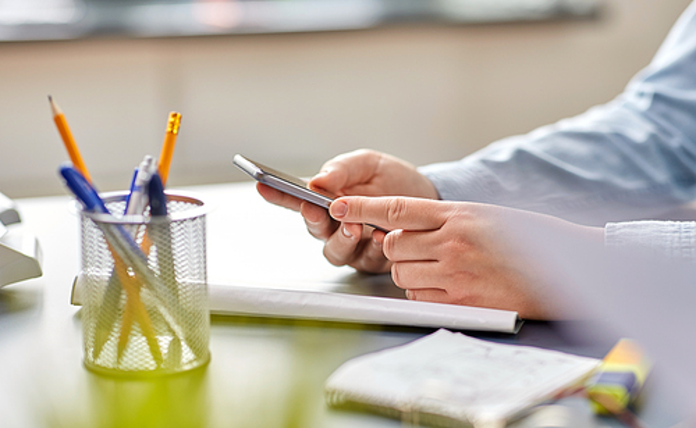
1. How far apart, point to point, are the smartphone seen at column 286, row 184 and the mesh pencil cup seen at column 145, row 288 in m? Use a full sentence.
The smartphone seen at column 286, row 184 and the mesh pencil cup seen at column 145, row 288 are 0.176 m apart.
2. If I drew a straight line from the blue pen seen at column 121, row 242 to the pencil seen at column 68, row 139, how long would it be in m? Use a full sentence.
The distance separating the blue pen seen at column 121, row 242 and the pencil seen at column 68, row 139 is roughly 0.071 m.
3. Please tell me how long the mesh pencil cup is. I need it in m. Use a full sentence.
The estimated length of the mesh pencil cup is 0.103 m.
4. Please tell me the depth of the mesh pencil cup as seen from the camera. I need it in m. Use a full sentence.
In camera coordinates, the mesh pencil cup has a depth of 0.632 m.
5. Depth-wise, the pencil seen at column 68, row 139 or the smartphone seen at column 286, row 184: which comes first? Use a full sentence.
Between the smartphone seen at column 286, row 184 and the pencil seen at column 68, row 139, the nearer to the camera turns out to be the pencil.
6. Tell me how wide the blue pen seen at column 121, row 242 is. I need it in m. Use a full sentence.
The real width of the blue pen seen at column 121, row 242 is roughly 0.011 m.
7. How wide is the pencil seen at column 68, row 139 from the gripper's point of view in m? Use a full sentence.
From the image, the width of the pencil seen at column 68, row 139 is estimated at 0.006 m.
8. Tell me the width of the mesh pencil cup in the real world. I need it in m. Tell me briefly.
The mesh pencil cup is roughly 0.070 m across.
